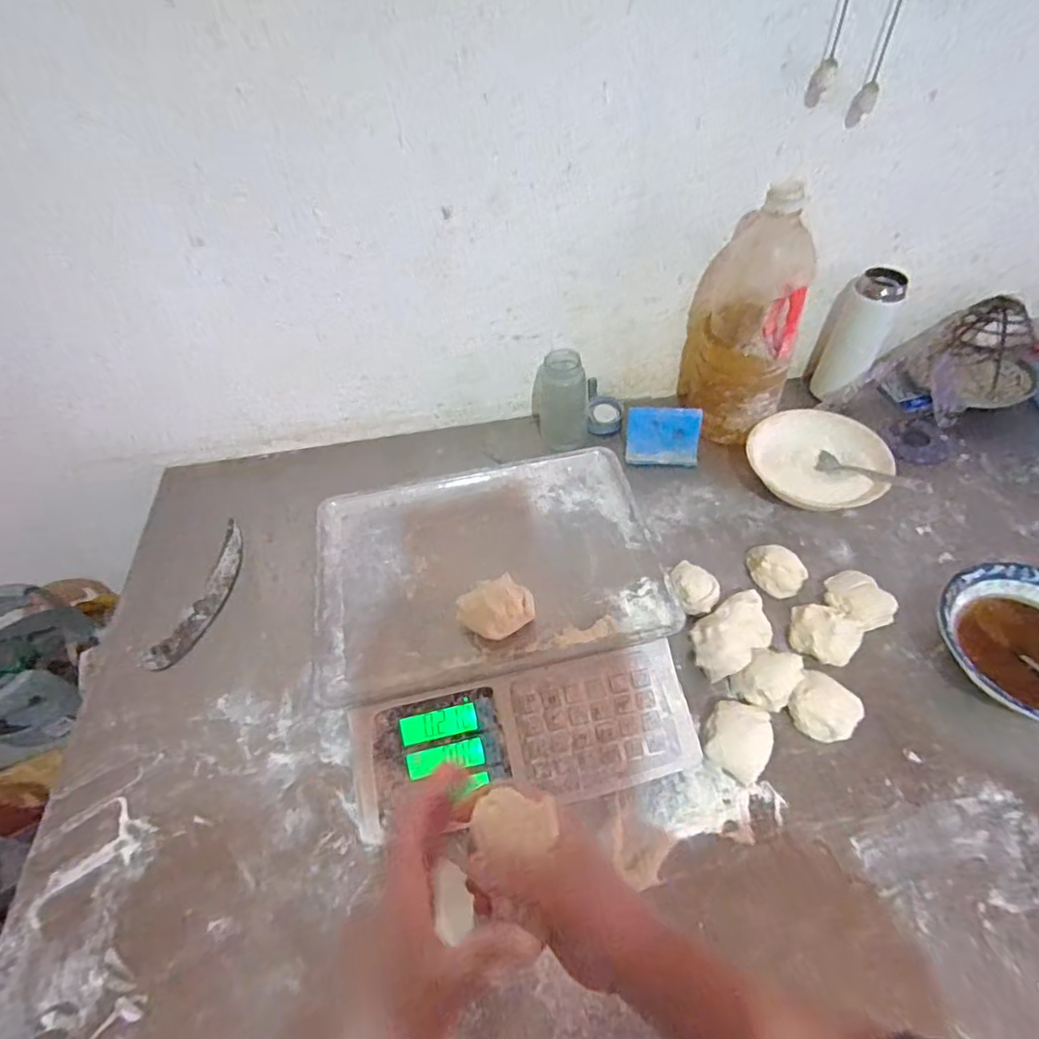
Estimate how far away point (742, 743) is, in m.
0.546
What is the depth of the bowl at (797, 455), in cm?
74.8
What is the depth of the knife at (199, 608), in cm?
71.7
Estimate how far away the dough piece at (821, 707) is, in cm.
56.9
